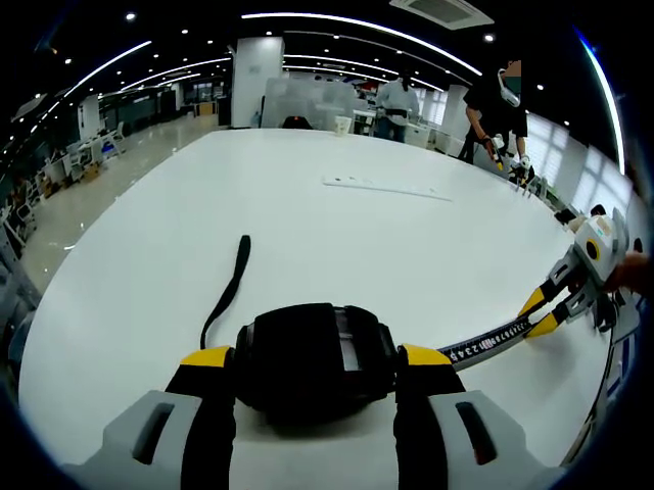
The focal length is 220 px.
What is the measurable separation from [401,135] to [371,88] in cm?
374.9

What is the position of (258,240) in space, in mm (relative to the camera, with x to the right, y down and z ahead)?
(-80, -11, 262)

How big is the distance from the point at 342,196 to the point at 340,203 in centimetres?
3.1

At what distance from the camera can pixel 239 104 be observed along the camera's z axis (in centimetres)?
376.4

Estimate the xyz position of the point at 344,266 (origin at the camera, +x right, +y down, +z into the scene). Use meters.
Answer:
(0.025, 0.020, 0.242)

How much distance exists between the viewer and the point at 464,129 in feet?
13.634

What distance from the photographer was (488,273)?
0.263 meters

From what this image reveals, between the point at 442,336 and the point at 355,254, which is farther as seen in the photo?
the point at 355,254

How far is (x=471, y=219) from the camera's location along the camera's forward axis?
0.395m

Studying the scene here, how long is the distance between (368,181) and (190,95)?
5.904m

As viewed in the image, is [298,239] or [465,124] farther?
[465,124]

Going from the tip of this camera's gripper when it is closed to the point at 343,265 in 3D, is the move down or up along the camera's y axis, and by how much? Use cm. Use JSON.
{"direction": "up", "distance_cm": 4.0}

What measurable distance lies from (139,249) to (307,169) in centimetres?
37.1

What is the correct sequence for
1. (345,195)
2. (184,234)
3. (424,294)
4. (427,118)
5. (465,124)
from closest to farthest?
(424,294)
(184,234)
(345,195)
(465,124)
(427,118)

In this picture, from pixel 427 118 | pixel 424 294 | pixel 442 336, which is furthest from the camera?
pixel 427 118

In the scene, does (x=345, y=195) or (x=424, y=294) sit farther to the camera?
(x=345, y=195)

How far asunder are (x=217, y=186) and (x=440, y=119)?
6.691 metres

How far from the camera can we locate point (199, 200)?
325 mm

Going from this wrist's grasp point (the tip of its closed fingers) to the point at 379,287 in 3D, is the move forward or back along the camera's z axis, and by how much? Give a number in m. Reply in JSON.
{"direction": "forward", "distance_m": 0.109}

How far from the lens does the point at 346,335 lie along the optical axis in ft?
0.281

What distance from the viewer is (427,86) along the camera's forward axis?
177.57 inches

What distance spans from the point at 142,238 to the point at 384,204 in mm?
410

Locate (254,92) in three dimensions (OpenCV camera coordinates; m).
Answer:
(-1.466, -3.433, 3.634)

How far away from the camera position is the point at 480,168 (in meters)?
1.017

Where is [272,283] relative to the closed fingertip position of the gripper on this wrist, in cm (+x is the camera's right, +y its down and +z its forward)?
(-5.4, -2.4, 9.8)

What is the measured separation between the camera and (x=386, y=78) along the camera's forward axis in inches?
177.90

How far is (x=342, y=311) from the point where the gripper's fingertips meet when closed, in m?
0.039
